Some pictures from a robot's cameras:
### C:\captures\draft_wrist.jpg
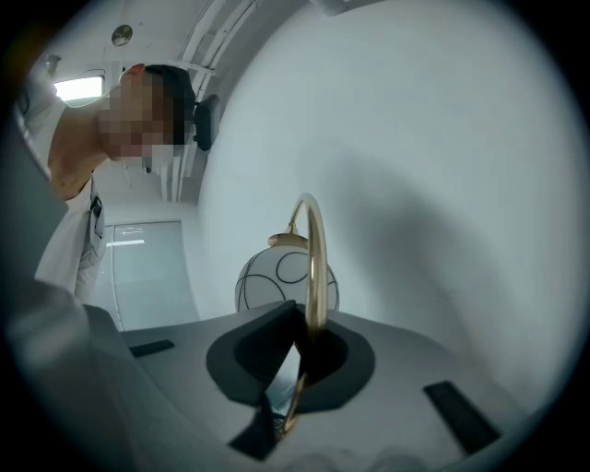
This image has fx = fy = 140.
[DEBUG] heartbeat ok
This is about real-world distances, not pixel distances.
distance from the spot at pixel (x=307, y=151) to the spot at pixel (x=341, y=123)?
Around 13.8 cm.
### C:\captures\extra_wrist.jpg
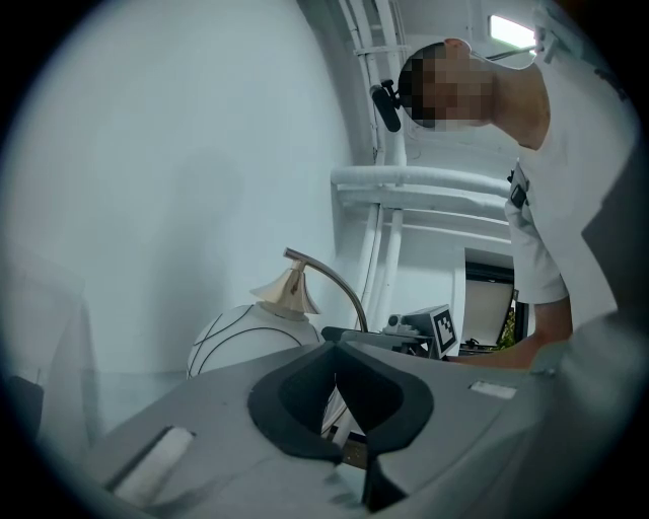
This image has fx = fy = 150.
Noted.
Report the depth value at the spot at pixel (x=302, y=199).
Depth: 84.6 cm.
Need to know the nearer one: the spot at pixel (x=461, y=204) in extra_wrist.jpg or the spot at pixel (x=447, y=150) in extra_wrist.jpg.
The spot at pixel (x=461, y=204) in extra_wrist.jpg.
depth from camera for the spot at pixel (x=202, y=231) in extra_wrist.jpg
39.2 cm or so.
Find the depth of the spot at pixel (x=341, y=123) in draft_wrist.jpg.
The camera is 32.7 cm from the spot at pixel (x=341, y=123) in draft_wrist.jpg.
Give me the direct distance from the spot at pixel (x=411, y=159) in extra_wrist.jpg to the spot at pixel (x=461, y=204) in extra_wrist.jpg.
Close to 91.6 cm.
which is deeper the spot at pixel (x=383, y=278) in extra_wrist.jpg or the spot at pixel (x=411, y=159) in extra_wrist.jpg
It would be the spot at pixel (x=411, y=159) in extra_wrist.jpg.
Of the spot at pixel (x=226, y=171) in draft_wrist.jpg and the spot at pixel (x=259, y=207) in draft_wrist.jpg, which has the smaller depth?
The spot at pixel (x=259, y=207) in draft_wrist.jpg, I think.
